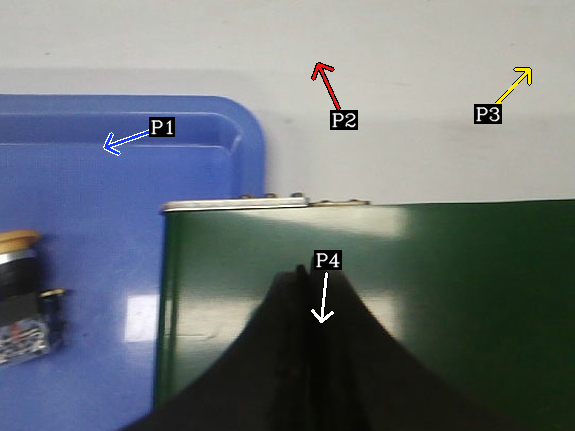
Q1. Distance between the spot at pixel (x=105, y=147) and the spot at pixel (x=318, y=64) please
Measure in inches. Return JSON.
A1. {"answer_in": 5.9}

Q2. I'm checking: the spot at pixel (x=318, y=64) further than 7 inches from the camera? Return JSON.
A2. {"answer": true}

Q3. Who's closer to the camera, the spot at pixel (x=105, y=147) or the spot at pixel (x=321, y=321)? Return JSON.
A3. {"answer": "spot at pixel (x=321, y=321)"}

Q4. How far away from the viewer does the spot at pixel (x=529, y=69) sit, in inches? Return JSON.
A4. {"answer_in": 13.5}

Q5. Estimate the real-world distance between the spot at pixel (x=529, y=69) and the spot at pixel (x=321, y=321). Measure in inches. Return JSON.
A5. {"answer_in": 12.5}

